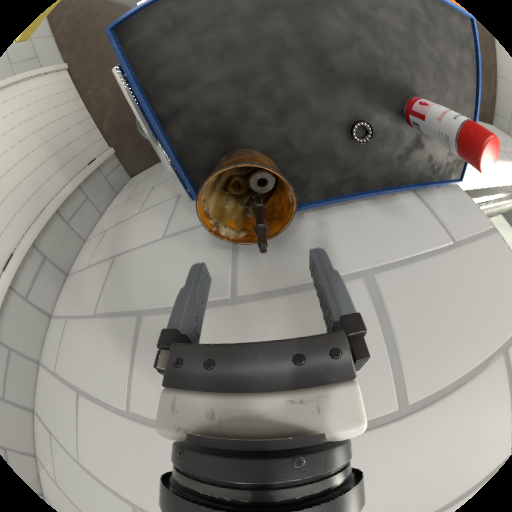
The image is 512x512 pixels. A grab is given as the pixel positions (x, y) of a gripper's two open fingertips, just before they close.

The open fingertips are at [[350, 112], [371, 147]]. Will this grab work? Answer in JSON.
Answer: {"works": true}

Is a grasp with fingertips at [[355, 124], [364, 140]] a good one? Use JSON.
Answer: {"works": false, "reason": "too_narrow"}

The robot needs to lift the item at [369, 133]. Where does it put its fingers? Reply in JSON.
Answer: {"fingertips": [[352, 145], [368, 116]]}

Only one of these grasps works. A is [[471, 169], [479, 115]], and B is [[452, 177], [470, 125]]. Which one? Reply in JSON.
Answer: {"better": "A", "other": "slips"}

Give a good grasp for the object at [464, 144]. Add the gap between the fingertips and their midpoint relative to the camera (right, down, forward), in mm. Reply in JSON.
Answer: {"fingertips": [[465, 168], [482, 119]], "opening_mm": 84, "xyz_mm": [295, -151, 107]}

